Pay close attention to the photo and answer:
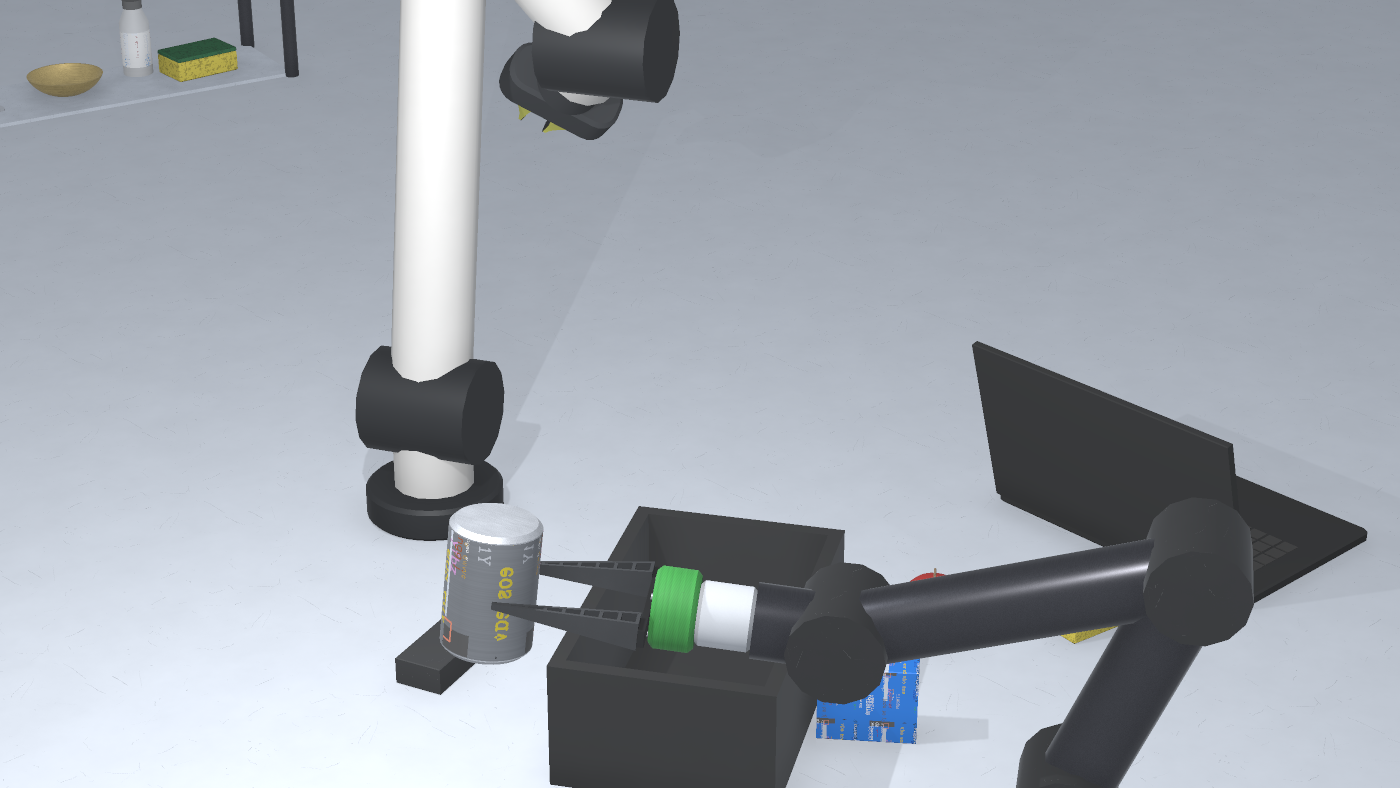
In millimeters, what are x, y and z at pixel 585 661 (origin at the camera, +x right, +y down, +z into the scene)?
(-101, 235, 2182)

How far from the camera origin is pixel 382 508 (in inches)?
100.74

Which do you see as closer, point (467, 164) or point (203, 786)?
point (203, 786)

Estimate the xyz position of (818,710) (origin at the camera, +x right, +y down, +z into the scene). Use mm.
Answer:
(106, 282, 2212)

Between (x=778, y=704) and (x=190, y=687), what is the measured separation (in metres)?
0.583

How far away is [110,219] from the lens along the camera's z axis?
3.381 metres

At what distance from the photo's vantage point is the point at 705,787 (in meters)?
2.120

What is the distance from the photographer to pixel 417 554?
2.532m

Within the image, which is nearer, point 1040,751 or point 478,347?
point 1040,751

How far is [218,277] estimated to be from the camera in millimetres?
3196

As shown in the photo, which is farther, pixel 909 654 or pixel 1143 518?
pixel 1143 518

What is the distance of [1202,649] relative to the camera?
236.6cm

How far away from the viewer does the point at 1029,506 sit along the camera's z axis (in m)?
2.607

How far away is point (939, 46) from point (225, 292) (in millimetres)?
1446

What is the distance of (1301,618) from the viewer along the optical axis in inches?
95.22

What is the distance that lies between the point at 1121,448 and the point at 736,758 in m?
0.568

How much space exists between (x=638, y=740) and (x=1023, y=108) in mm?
1927

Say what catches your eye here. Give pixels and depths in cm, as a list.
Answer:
- can [487,576]: 192.3 cm
